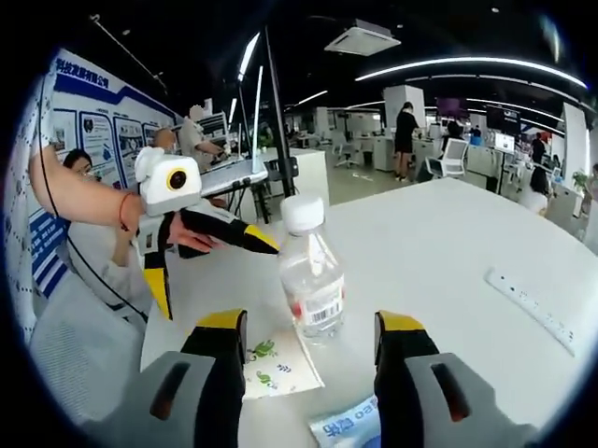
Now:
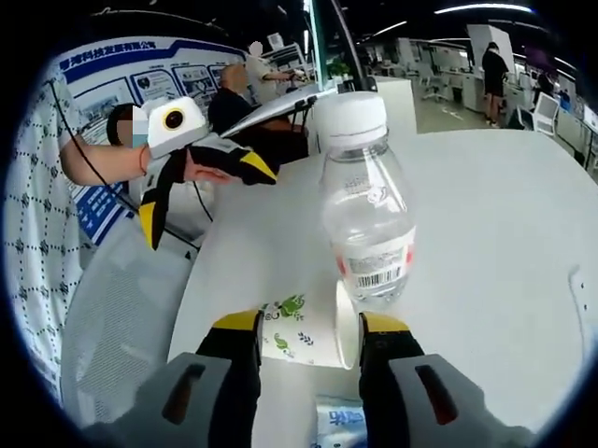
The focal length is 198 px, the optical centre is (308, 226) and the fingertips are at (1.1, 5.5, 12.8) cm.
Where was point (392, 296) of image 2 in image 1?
[334, 331]
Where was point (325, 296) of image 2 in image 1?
[289, 335]
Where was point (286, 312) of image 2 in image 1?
[261, 353]
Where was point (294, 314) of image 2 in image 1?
[269, 352]
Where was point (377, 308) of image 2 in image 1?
[325, 342]
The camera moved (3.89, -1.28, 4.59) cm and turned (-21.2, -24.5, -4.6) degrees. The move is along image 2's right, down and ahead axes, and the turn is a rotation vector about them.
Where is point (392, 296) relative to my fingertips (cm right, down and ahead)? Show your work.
Same point in image 1: (334, 331)
Lens distortion: too large to triangulate
Depth ≈ 15.1 cm
Right of the camera ≈ 7.2 cm
Down from the camera ≈ 6.0 cm
Offset = (right, down, depth) - fingertips = (7.2, 6.0, 15.1) - (1.1, 5.5, 12.8) = (6.1, 0.5, 2.3) cm
Would the fingertips close on that exact spot? no
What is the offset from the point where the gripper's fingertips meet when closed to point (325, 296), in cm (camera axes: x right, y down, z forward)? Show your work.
Same point in image 1: (289, 335)
Lens distortion: too large to triangulate
Depth ≈ 13.7 cm
Right of the camera ≈ 1.2 cm
Down from the camera ≈ 5.1 cm
Offset = (right, down, depth) - fingertips = (1.2, 5.1, 13.7) - (1.1, 5.5, 12.8) = (0.1, -0.4, 0.9) cm
Would the fingertips close on that exact spot? maybe
